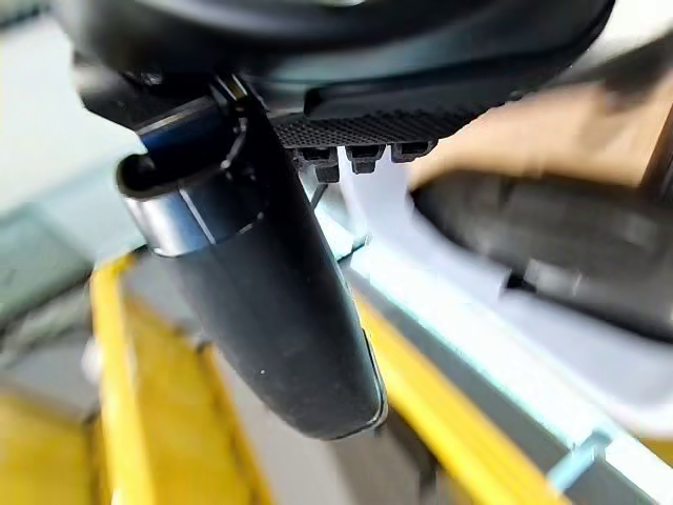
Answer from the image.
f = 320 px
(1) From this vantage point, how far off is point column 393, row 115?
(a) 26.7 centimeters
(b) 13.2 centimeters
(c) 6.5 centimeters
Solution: (c) 6.5 centimeters
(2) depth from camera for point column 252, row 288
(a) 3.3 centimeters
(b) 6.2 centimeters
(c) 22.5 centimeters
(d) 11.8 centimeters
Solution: (b) 6.2 centimeters
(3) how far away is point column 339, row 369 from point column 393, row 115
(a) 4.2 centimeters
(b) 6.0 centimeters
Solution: (b) 6.0 centimeters
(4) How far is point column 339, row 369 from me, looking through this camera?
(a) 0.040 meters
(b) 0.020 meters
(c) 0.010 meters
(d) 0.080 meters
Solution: (d) 0.080 meters
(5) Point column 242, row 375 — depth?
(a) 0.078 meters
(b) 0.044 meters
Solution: (a) 0.078 meters
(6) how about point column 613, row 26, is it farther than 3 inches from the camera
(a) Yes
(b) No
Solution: (a) Yes
